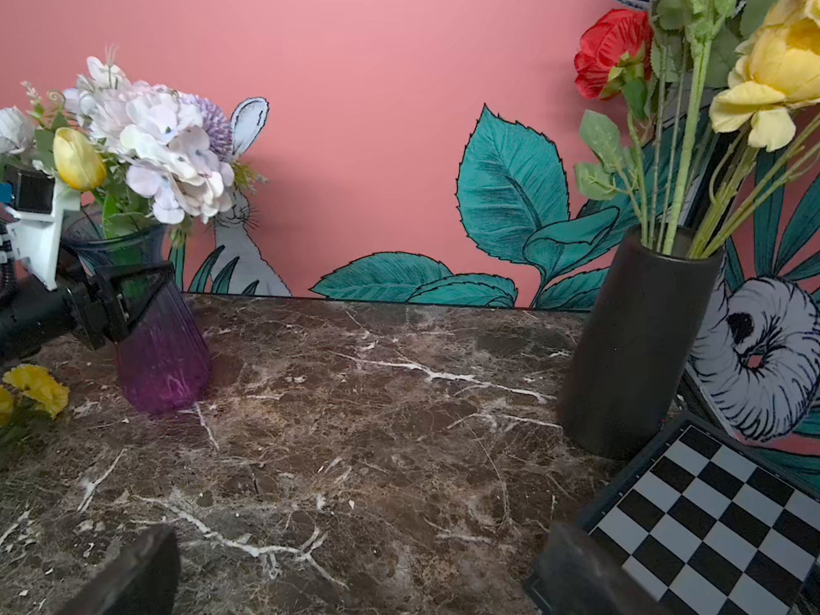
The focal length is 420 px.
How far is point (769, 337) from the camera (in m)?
0.47
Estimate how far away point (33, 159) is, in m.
0.37
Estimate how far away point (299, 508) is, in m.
0.41
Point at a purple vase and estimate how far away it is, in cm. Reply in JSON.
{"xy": [164, 362], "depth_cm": 46.7}
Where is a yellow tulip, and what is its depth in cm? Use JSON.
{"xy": [76, 157], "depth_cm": 30.0}
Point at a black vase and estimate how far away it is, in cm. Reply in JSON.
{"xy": [642, 325], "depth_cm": 36.7}
